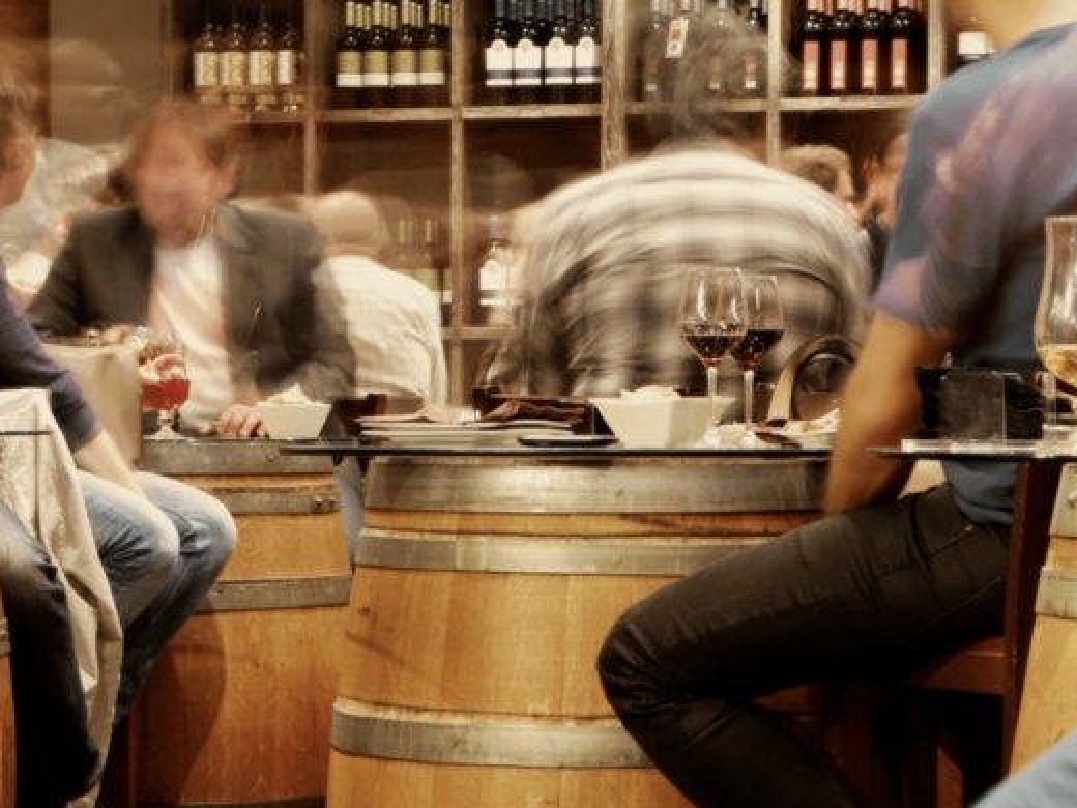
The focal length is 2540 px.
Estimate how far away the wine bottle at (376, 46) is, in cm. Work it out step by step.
Endpoints: (378, 0), (376, 106)
Actual size: about 32.6 cm
Apparent size = sqrt((378 - 376)^2 + (106 - 0)^2) = 106 px
Distance = focal length * actual size / apparent size = 2540 * 32.6 / 106 = 781.2 cm
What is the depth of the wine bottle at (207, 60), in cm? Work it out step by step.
Endpoints: (210, 16), (208, 104)
Actual size: about 27.4 cm
Apparent size = sqrt((210 - 208)^2 + (104 - 16)^2) = 88 px
Distance = focal length * actual size / apparent size = 2540 * 27.4 / 88 = 790.9 cm
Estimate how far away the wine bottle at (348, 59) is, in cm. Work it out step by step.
Endpoints: (351, 0), (346, 106)
Actual size: about 32.8 cm
Apparent size = sqrt((351 - 346)^2 + (106 - 0)^2) = 106 px
Distance = focal length * actual size / apparent size = 2540 * 32.8 / 106 = 786.0 cm
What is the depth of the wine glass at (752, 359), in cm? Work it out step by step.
Endpoints: (771, 275), (747, 434)
Actual size: about 20.0 cm
Apparent size = sqrt((771 - 747)^2 + (434 - 275)^2) = 161 px
Distance = focal length * actual size / apparent size = 2540 * 20.0 / 161 = 315.5 cm
